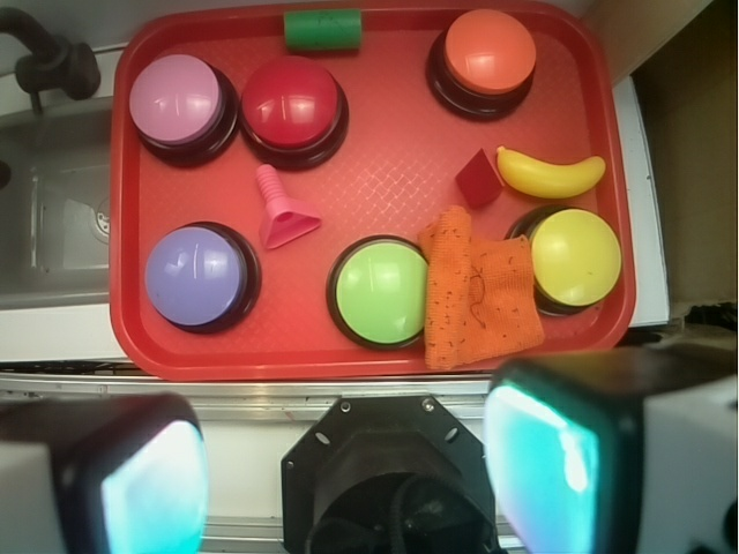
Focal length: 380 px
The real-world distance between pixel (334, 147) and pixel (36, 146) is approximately 266 millimetres.
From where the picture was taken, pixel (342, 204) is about 301 millimetres away.
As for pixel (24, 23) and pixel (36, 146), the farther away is pixel (36, 146).
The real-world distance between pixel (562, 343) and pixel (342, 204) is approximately 205 millimetres.
